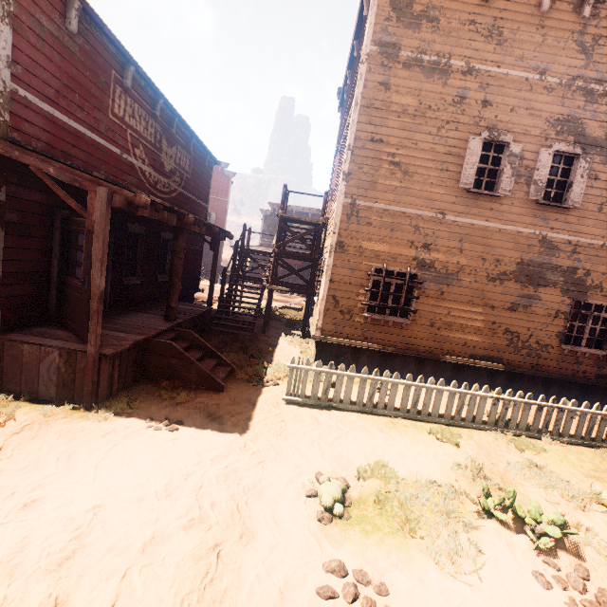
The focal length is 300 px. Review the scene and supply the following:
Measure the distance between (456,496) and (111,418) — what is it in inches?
213

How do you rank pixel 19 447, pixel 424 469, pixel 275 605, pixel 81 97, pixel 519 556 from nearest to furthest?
1. pixel 275 605
2. pixel 519 556
3. pixel 19 447
4. pixel 424 469
5. pixel 81 97

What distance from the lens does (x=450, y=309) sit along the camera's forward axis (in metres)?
9.02

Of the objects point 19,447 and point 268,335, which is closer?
point 19,447

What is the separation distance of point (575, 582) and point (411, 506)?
1.73 meters

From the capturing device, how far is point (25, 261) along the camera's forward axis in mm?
5516

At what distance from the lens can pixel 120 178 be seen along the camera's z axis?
7789mm

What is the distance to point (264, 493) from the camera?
12.8ft

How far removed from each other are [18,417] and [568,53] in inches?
577

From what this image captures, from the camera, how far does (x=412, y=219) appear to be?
28.6ft

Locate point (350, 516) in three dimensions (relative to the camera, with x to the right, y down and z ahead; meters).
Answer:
(0.57, 2.60, 3.71)

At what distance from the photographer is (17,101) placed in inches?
194

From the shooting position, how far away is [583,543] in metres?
3.91

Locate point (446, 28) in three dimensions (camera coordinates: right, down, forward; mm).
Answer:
(3807, -7322, 8094)

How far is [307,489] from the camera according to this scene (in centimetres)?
410

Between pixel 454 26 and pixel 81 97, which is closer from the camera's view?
pixel 81 97

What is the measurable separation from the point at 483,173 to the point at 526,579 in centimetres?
1645

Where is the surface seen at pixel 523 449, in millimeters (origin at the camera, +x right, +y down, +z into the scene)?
(4380, 2904, 6055)

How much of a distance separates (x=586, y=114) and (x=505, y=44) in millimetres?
2960

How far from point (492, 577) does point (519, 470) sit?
2733 millimetres

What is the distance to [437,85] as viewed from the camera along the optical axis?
8.27m

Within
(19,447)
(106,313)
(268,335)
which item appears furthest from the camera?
(268,335)
